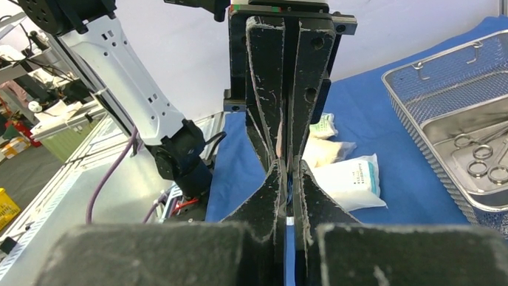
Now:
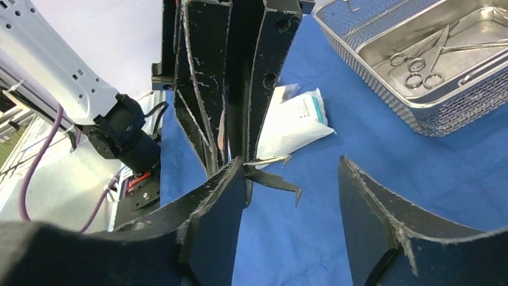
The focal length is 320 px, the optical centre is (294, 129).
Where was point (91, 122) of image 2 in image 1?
[159, 142]
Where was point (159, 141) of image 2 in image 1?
[212, 168]
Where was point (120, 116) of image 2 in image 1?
[184, 139]
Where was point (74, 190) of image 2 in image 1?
[127, 195]
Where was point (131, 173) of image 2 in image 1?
[180, 193]
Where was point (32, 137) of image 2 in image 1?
[101, 133]
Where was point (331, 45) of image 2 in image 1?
[394, 109]
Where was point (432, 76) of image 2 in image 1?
[499, 169]
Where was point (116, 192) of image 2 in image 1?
[163, 209]
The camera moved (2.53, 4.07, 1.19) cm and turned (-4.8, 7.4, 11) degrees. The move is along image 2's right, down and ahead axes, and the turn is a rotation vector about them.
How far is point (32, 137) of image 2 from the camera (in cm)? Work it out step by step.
In image 1: (101, 133)
Lens distortion: small
Corrected for the turn = (101, 133) rotated by (4.8, -7.4, -11) degrees = (43, 150)
Parallax in y = 150 − 137 = 13 px
Pixels from centre = 150 − 129 = 21 px
Depth = (focal length × move down − pixels from centre × move ahead) ÷ parallax = (320 × 4.07 − 21 × 1.19) ÷ 13 = (1302.4 − 24.99) ÷ 13 = 1277.41 ÷ 13 = 98.3 cm
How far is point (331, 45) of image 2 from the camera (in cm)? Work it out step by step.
In image 1: (394, 109)
Lens distortion: small
Corrected for the turn = (394, 109) rotated by (4.8, -7.4, -11) degrees = (343, 68)
Parallax in y = 68 − 45 = 23 px
Pixels from centre = 68 − 129 = -61 px
Depth = (focal length × move down − pixels from centre × move ahead) ÷ parallax = (320 × 4.07 − (-61) × 1.19) ÷ 23 = (1302.4 − (-72.59)) ÷ 23 = 1374.99 ÷ 23 = 59.8 cm
